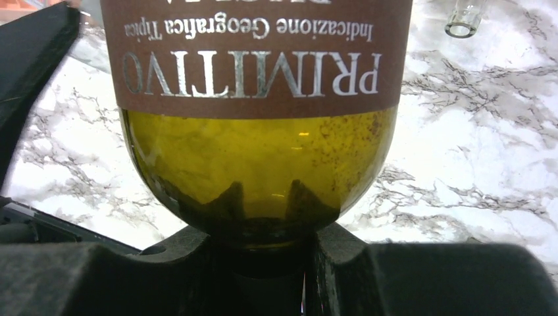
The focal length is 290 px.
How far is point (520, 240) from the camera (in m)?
0.324
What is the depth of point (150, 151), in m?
0.074
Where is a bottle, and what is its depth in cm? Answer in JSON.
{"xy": [258, 80], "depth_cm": 6.2}
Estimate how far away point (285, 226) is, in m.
0.079
